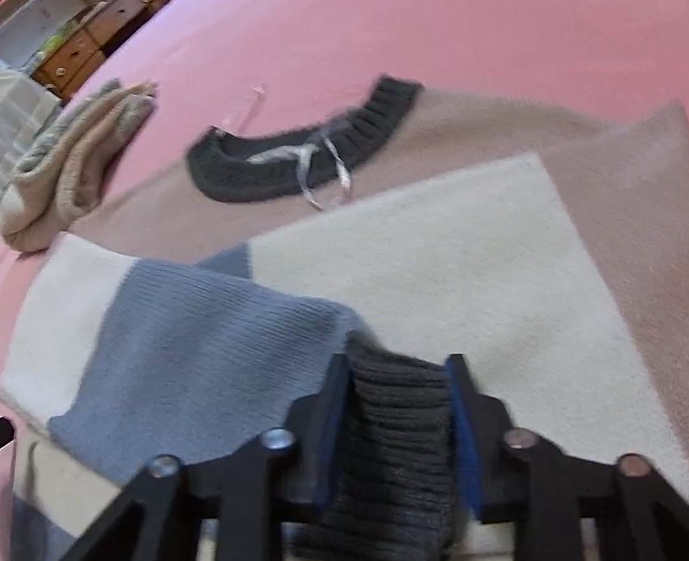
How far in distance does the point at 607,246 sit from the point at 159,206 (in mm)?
273

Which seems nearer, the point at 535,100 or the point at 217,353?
the point at 217,353

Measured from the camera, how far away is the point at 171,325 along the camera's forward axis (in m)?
0.169

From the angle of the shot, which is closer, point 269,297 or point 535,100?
point 269,297

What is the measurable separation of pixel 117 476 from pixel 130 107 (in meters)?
0.396

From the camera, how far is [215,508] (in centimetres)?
6.8

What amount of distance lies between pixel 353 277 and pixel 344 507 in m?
0.091

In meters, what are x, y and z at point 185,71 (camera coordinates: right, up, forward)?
(-0.216, 0.265, 0.418)

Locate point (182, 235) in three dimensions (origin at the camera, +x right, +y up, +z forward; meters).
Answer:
(-0.102, 0.027, 0.226)

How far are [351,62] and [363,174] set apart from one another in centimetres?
14.0

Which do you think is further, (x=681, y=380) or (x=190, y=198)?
(x=190, y=198)

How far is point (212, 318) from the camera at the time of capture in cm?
16.1

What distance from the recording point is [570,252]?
0.128 metres

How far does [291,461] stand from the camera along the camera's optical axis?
7.6cm

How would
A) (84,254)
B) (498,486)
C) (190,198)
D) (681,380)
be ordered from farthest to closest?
(84,254), (190,198), (681,380), (498,486)

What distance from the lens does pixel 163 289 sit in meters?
0.184

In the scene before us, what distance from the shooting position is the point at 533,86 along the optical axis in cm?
18.6

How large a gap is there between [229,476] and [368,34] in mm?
331

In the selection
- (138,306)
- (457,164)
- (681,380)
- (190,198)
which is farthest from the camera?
(190,198)

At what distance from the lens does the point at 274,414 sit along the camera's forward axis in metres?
0.133

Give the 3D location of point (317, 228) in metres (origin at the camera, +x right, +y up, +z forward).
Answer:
(-0.013, 0.025, 0.182)

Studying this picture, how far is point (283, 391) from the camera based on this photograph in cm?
13.6

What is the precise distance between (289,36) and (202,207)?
0.235 metres
